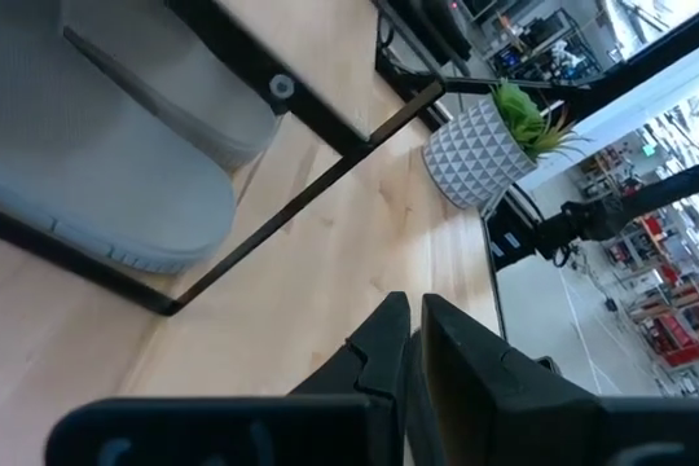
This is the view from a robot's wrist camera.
Q1. Grasp planning: width of the white faceted planter, in cm? Reply in plain English.
A1. Roughly 11.7 centimetres.

Q2. Taking depth into account, what's the distance between the light grey slide @ 73,159 and the green plant @ 545,137, in cm? Reply in plain English.
A2. About 52.1 centimetres apart.

Q3. Which is the more distant of the white faceted planter and the light grey slide @ 73,159? Reply in plain English.
A3. The white faceted planter.

Q4. Depth of the green plant from the viewer, in cm? Reply in plain English.
A4. Roughly 55.3 centimetres from the viewpoint.

